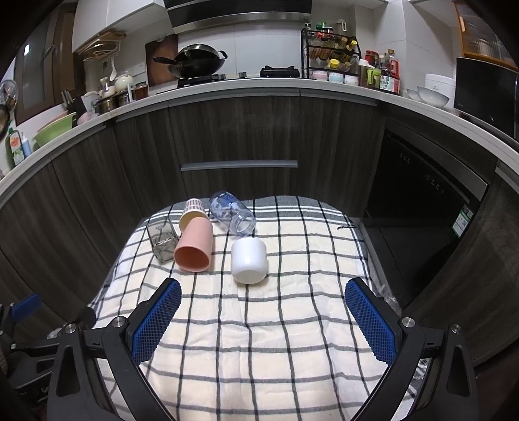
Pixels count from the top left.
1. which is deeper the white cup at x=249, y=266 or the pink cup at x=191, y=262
The pink cup
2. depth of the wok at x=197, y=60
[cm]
72.8cm
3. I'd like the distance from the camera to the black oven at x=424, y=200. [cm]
51.2cm
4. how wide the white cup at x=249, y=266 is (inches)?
2.5in
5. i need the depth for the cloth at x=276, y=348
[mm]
263mm
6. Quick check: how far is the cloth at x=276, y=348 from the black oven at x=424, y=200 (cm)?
64.3cm
